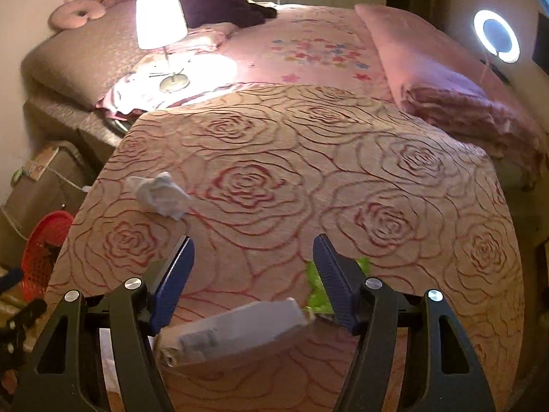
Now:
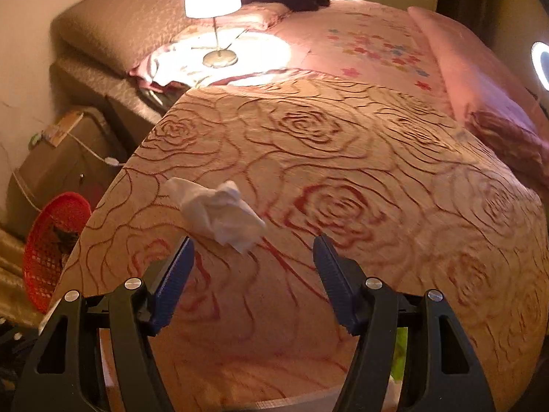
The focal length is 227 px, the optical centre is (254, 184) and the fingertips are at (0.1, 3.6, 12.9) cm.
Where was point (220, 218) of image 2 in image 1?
[159, 197]
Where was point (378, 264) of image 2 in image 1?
[280, 216]
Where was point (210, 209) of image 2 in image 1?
[152, 192]
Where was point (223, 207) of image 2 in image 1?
[160, 188]
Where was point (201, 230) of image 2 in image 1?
[148, 207]
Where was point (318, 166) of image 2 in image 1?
[232, 154]
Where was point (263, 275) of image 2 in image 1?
[192, 233]
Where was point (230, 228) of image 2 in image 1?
[166, 203]
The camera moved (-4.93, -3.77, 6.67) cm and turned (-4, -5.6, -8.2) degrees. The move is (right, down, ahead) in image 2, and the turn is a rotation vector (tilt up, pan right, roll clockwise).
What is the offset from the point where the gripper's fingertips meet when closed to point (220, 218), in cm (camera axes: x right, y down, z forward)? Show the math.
Match in image 1: (159, 197)
Lens distortion: small
Without the rotation = (159, 197) rotated by (4, 5.6, 8.2) degrees = (184, 169)
Parallax in y = 169 - 218 = -49 px
Pixels from centre = 169 - 184 = -15 px
Depth = (focal length * move down - pixels from centre * move ahead) / parallax = (227 * (-3.77) - (-15) * 6.67) / (-49) = (-855.79 - (-100.05)) / (-49) = -755.74 / (-49) = 15.4 cm
Right of the camera = (x - centre x) * depth / focal length = (220 - 254) * 15.4 / 227 = -2.3 cm
Down from the camera = (y - centre y) * depth / focal length = (218 - 184) * 15.4 / 227 = 2.3 cm
Offset = (right, down, depth) - fingertips = (-2.3, 2.3, 15.4) - (0.1, 3.6, 12.9) = (-2.4, -1.3, 2.5) cm
Between the fingers? no
